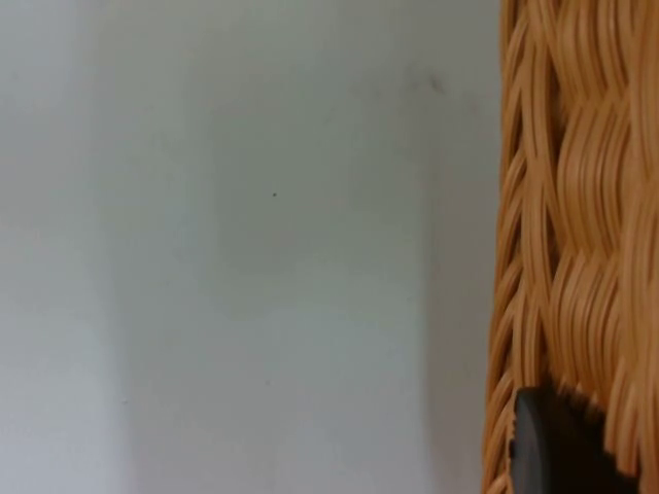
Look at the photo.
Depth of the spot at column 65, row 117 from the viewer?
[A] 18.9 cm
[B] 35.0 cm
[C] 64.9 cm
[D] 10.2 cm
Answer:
A
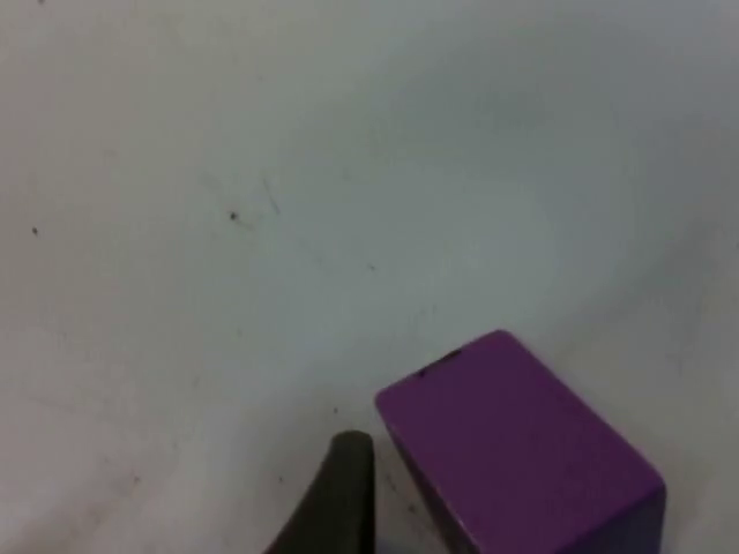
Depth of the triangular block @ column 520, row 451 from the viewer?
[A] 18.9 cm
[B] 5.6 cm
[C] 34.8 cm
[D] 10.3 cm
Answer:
D
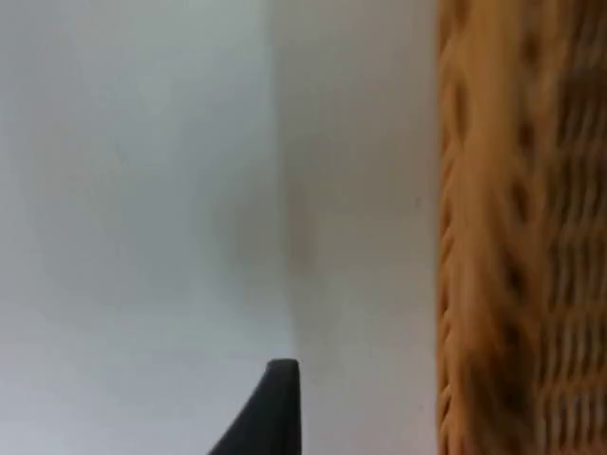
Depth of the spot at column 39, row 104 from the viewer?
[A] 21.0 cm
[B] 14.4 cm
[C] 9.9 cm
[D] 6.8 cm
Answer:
B
